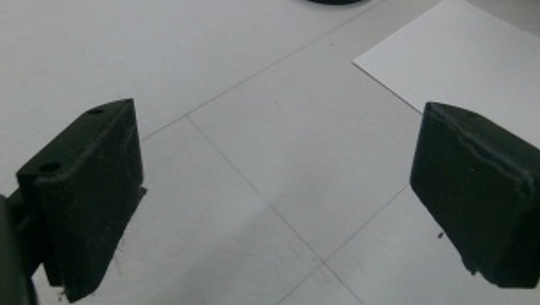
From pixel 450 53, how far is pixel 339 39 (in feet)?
0.210

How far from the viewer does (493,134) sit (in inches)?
3.50

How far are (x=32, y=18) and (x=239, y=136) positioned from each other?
0.468ft

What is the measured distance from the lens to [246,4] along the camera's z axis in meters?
0.234

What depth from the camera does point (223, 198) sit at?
0.161 metres

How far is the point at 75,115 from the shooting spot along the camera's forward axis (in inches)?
6.96

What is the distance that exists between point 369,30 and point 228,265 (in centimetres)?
16.2

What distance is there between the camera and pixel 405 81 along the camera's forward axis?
0.208 metres

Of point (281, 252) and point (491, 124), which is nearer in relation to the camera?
point (491, 124)

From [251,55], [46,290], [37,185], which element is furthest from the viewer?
[251,55]

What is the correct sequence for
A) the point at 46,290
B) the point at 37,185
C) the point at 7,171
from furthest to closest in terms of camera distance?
the point at 7,171
the point at 46,290
the point at 37,185

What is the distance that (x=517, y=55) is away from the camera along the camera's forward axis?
0.228 metres

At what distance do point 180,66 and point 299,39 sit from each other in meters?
0.069

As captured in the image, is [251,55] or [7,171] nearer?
[7,171]

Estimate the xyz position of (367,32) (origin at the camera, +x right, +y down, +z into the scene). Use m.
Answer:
(0.057, -0.070, 0.229)

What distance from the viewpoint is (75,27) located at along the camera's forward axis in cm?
21.1

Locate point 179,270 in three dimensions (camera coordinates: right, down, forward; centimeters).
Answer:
(-3.4, 4.5, 14.2)

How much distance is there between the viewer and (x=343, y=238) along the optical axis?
0.155 meters

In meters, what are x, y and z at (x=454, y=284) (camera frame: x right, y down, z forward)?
(0.071, 0.051, 0.149)

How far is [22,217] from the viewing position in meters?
0.072

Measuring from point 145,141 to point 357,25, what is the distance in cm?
14.3

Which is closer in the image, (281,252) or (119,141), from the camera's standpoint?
(119,141)

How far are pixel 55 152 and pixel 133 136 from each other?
26mm
